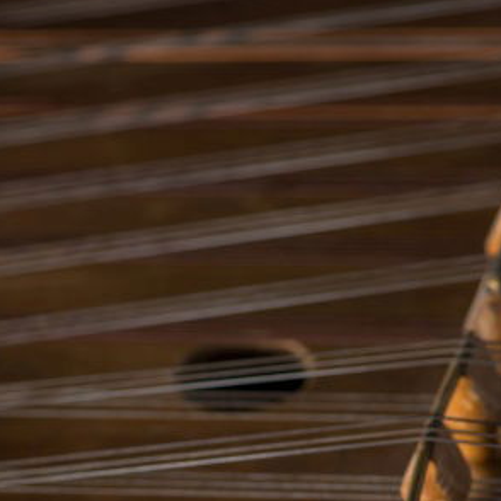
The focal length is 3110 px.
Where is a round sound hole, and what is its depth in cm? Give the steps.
Position in the image: (242, 375)
Edge pixels: (178, 382), (307, 368)
Size in the image = √((307 − 178)² + (382 − 368)²) = 130 px
Real size ≈ 3.3 cm
Depth = focal length × real size / size in the image = 3110 × 3.3 / 130 = 78.9 cm
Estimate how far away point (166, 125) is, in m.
0.956
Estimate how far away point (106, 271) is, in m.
0.863
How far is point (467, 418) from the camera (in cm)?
71.4
